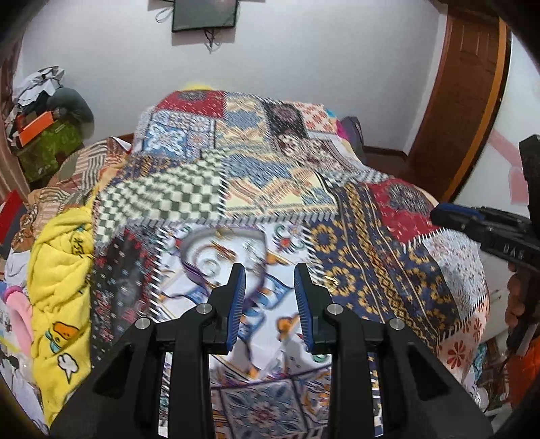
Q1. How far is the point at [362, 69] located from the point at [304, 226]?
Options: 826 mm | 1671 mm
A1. 1671 mm

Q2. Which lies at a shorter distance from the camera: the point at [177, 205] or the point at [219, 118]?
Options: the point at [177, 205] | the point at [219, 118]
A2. the point at [177, 205]

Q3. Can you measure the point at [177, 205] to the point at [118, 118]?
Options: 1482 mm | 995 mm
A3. 1482 mm

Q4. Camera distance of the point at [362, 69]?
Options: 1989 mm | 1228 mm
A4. 1228 mm

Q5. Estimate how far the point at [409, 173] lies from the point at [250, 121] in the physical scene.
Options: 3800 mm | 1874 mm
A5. 1874 mm

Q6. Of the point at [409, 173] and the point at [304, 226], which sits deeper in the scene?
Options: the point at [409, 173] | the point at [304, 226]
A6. the point at [409, 173]

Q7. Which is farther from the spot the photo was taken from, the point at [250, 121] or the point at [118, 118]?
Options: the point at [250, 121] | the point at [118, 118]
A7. the point at [118, 118]

